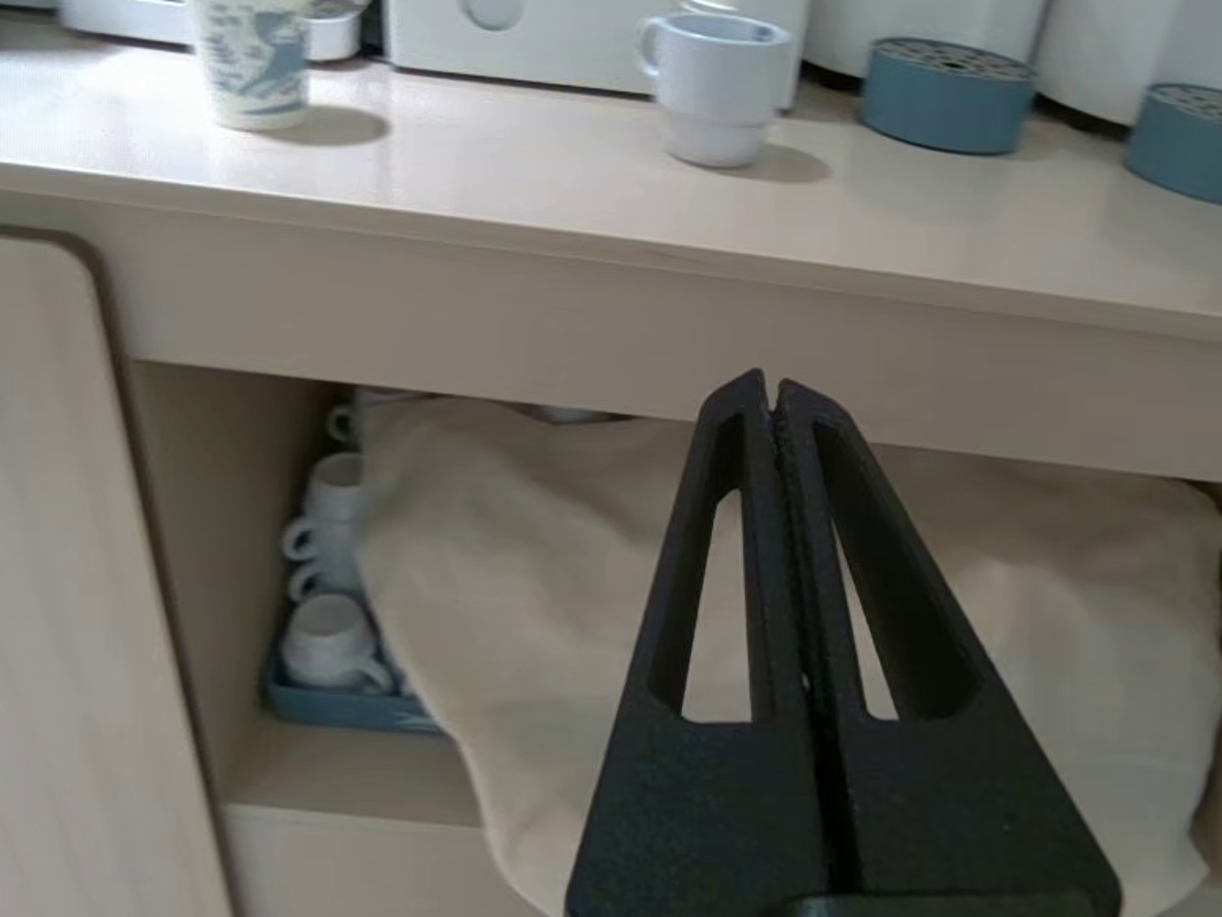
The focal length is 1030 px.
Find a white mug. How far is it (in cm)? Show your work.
Location: (328, 637)
Opposite edges: (285, 637), (375, 645)
Apparent size = √((375 − 285)² + (645 − 637)²) = 90 px
Physical size ≈ 7.5 cm
Distance = focal length × physical size / apparent size = 1030 × 7.5 / 90 = 85.8 cm
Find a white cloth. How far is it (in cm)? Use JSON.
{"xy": [517, 503], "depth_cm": 81.2}
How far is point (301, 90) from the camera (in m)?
0.58
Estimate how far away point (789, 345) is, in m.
0.54
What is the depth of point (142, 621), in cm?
64.6
